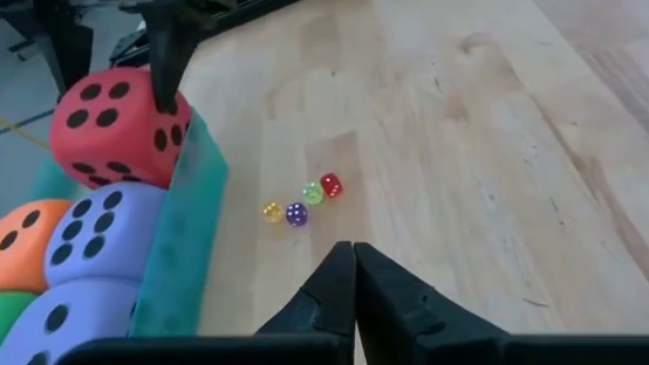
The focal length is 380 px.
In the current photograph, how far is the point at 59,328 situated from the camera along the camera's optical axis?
21.3 cm

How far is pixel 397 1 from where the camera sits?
1.446 ft

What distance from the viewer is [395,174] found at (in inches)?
11.72

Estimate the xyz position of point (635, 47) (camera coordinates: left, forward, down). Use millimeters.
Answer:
(-236, 291, -103)

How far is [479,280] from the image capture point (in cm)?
23.0

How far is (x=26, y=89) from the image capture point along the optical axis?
305.8cm

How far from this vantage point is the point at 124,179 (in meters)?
0.279

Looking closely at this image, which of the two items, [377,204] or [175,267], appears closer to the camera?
[175,267]

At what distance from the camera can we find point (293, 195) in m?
0.321

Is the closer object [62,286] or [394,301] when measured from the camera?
[394,301]

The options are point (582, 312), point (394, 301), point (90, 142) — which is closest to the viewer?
point (394, 301)

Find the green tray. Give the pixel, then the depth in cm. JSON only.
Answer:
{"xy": [179, 255], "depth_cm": 26.6}

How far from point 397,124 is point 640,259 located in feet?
0.613

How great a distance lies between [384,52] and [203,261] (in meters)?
0.270

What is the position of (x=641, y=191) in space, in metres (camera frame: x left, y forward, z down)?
(-0.190, 0.229, 0.005)

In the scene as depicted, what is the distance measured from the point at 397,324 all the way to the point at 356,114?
0.302 metres

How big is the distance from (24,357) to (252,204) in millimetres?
182

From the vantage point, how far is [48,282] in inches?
9.70
